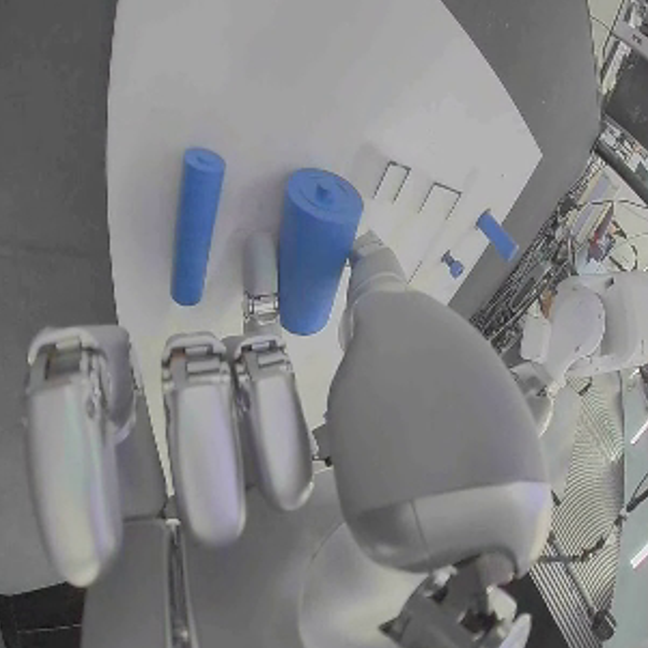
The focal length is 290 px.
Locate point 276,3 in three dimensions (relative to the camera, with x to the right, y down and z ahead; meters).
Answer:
(-0.016, -0.082, 0.070)

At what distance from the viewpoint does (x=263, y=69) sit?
83 mm

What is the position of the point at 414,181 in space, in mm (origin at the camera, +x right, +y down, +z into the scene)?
(56, -70, 166)

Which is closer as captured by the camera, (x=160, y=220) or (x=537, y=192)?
(x=160, y=220)

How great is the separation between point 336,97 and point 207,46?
0.055m

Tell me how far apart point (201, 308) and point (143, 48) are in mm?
99

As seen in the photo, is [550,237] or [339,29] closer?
[339,29]

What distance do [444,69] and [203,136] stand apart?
124 mm

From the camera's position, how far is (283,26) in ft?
0.251

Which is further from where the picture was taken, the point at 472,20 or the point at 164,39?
the point at 472,20

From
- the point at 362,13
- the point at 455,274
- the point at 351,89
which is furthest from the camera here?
the point at 455,274

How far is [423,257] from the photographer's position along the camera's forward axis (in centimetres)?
23.6

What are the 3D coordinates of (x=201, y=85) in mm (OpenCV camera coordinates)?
(-40, -61, 76)

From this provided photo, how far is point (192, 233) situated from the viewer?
98mm

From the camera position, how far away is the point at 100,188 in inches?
3.12

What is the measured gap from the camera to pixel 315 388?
29.6cm

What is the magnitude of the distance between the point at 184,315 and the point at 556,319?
0.404m

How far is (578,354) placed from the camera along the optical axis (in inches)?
11.08

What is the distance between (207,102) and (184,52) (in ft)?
0.053

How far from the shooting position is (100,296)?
0.339 ft

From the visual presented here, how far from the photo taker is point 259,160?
0.106 meters

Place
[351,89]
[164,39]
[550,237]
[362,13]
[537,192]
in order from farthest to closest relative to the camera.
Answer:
[550,237] → [537,192] → [351,89] → [362,13] → [164,39]

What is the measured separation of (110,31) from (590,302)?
454 mm
